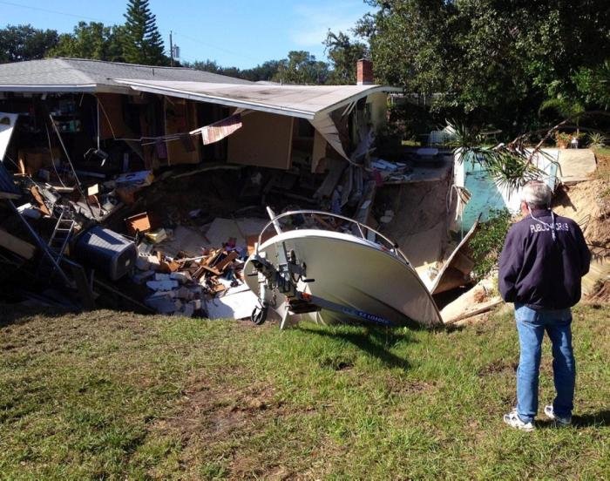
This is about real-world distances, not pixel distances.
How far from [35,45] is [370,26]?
65.8 m

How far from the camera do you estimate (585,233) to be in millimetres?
7133

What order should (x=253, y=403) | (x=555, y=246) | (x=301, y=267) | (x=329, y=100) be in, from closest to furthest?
(x=555, y=246)
(x=253, y=403)
(x=301, y=267)
(x=329, y=100)

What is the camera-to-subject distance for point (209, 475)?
3111 millimetres

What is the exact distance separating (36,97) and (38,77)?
457mm

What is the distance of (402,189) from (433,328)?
31.8 ft

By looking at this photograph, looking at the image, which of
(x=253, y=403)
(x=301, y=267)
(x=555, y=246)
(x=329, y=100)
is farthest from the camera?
(x=329, y=100)

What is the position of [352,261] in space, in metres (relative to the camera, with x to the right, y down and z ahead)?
(0.51, 0.23, 5.45)

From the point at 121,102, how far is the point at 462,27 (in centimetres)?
875

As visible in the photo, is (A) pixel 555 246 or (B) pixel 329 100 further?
(B) pixel 329 100

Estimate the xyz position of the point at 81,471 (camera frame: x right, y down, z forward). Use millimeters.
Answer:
(-1360, 1408, 3096)

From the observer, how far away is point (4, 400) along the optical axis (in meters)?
3.89

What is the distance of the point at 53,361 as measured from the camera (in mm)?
4805

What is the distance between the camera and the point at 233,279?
1003 centimetres

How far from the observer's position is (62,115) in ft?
39.4

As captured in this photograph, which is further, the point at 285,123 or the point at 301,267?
the point at 285,123

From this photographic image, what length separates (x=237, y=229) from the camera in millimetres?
11758

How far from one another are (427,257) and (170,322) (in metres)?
7.51

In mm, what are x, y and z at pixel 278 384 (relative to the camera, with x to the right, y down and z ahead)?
(-222, 1204, 4246)

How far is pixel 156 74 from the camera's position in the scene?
15812 millimetres

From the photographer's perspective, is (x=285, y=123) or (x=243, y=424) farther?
(x=285, y=123)

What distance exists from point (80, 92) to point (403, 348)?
391 inches

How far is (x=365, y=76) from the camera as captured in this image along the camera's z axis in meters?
19.7
